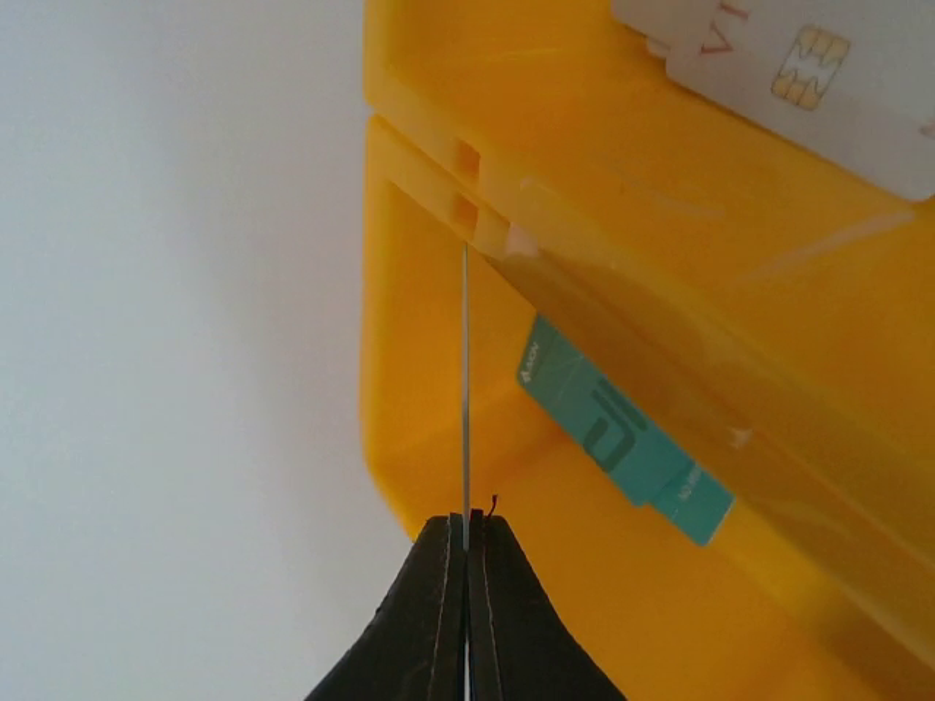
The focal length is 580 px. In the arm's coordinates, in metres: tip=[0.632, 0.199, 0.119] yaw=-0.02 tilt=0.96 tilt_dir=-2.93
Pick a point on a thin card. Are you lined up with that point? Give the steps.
Thin card: pixel (833, 73)
Where the gripper would land if lowered straight down: (562, 489)
Offset right in the picture ≈ -0.004 m
Offset up in the picture ≈ 0.063 m
Picture right, in the arm's axes = (cos(yaw), sin(yaw)) = (cos(-0.02), sin(-0.02)) = (1.000, -0.020)
Picture up, in the arm's axes = (-sin(yaw), cos(yaw)) = (0.020, 1.000)
Move = offset right × picture right + offset up × picture up = -0.004 × (1.000, -0.020) + 0.063 × (0.020, 1.000) = (-0.003, 0.063) m
Target = tip + move = (0.632, 0.199) + (-0.003, 0.063) = (0.629, 0.262) m
Distance to move = √((-0.003)² + 0.063²) = 0.063 m
Lined up (within 0.02 m)? 0.063 ≥ 0.02, so no
